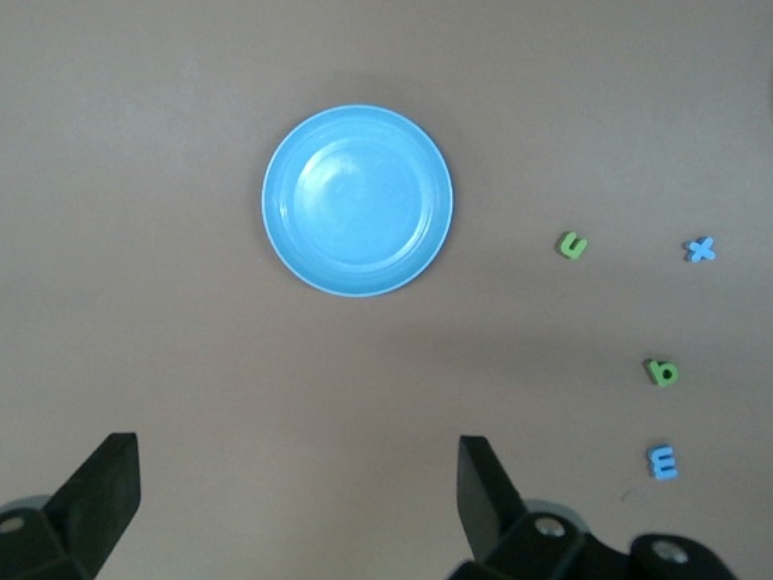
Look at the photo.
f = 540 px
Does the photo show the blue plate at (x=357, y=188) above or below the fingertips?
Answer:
Above.
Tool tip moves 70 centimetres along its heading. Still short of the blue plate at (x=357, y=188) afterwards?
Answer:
No.
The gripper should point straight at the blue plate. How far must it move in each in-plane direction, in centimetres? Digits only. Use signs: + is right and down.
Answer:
(+3.7, -10.3)
